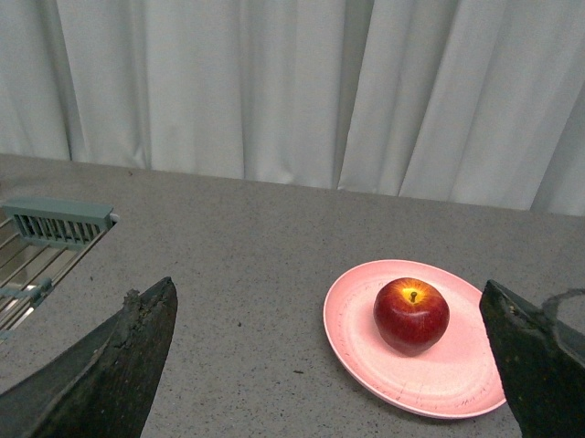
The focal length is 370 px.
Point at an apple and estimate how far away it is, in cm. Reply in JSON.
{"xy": [411, 315], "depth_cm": 38.5}
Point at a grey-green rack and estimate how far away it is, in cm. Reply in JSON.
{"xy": [55, 224], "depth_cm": 65.7}
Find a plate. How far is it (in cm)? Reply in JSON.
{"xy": [361, 342], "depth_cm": 43.2}
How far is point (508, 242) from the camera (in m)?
0.640
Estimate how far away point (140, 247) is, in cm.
57.9
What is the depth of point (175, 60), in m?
0.674
